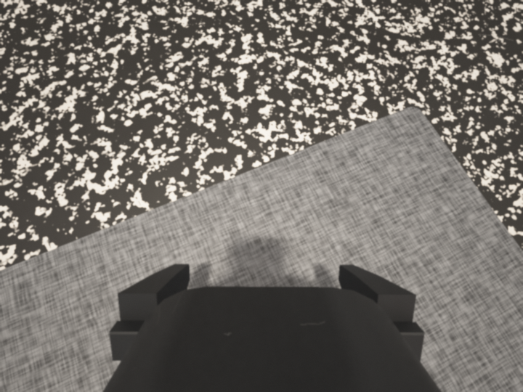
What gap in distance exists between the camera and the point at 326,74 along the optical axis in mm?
263

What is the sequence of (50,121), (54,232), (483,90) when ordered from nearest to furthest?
(54,232)
(50,121)
(483,90)

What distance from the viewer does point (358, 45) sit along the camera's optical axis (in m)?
0.28

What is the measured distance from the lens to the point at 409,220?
0.729 ft

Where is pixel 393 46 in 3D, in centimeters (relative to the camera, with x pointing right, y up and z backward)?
(12.4, 14.1, -27.8)

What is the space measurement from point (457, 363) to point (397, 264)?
69 mm

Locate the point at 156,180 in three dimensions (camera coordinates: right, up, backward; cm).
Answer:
(-7.9, 1.2, -22.2)

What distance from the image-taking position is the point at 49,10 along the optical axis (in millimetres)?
270

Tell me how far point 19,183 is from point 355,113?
265 millimetres

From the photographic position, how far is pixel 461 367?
191 millimetres

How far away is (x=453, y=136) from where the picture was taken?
0.817 ft

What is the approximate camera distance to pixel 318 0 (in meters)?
0.29

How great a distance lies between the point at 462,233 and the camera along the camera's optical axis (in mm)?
221

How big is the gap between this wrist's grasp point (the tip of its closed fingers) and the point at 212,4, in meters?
0.27

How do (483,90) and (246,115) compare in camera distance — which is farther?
(483,90)

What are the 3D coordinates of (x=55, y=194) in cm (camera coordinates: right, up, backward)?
(-14.9, 0.1, -21.5)

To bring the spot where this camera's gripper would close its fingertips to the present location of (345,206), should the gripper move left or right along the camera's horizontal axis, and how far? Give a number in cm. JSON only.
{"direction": "right", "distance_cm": 6.2}

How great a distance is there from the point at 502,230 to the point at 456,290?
6.3cm

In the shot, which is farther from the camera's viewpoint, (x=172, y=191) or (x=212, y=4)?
(x=212, y=4)

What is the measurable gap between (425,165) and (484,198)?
50 mm

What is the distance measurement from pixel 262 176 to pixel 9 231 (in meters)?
0.18

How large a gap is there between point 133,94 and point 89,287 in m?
0.15

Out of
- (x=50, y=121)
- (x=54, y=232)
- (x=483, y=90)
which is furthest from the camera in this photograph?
(x=483, y=90)

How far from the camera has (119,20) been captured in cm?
27.1

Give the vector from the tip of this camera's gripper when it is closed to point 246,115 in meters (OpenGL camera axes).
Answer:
(-0.014, 0.101, -0.110)
